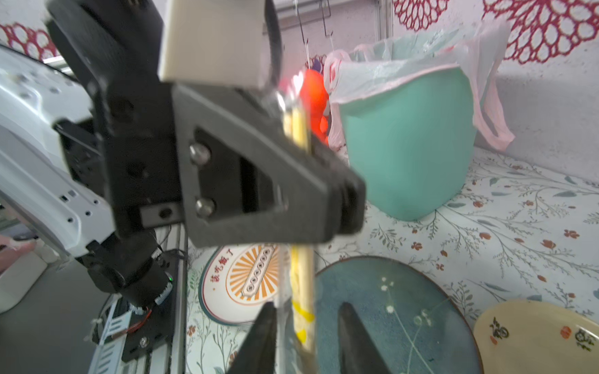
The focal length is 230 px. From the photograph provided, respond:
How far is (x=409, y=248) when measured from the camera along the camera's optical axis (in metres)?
0.372

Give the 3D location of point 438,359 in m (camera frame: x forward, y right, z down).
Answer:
(0.241, 0.151, 0.175)

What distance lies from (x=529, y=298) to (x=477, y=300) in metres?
0.059

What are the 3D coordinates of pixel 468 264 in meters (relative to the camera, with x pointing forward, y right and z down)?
(0.327, 0.250, 0.106)

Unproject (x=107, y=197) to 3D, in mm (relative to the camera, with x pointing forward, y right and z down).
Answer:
(94, -77, 4)

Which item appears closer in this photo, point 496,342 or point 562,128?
point 496,342

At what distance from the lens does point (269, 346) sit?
7.9 centimetres

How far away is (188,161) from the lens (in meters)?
0.091

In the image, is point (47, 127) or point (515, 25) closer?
point (47, 127)

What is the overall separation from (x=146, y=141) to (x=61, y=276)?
0.697 metres

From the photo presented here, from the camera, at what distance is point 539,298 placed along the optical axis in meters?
0.271

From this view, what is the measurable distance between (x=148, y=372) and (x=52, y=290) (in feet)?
1.234

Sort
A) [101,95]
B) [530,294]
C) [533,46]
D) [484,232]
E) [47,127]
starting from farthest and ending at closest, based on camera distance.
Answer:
[533,46], [484,232], [530,294], [47,127], [101,95]

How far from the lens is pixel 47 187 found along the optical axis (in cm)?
28.0

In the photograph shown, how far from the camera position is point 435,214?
416 mm

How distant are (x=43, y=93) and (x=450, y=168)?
0.499 meters

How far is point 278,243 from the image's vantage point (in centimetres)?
7.4

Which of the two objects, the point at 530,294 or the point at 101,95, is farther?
the point at 530,294

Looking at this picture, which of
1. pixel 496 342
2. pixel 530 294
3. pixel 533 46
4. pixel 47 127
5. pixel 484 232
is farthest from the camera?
pixel 533 46

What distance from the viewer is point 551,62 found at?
405 millimetres

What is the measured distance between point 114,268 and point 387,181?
43.9cm

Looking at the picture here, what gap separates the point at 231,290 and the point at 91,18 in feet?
1.199

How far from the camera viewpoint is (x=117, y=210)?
0.098 metres
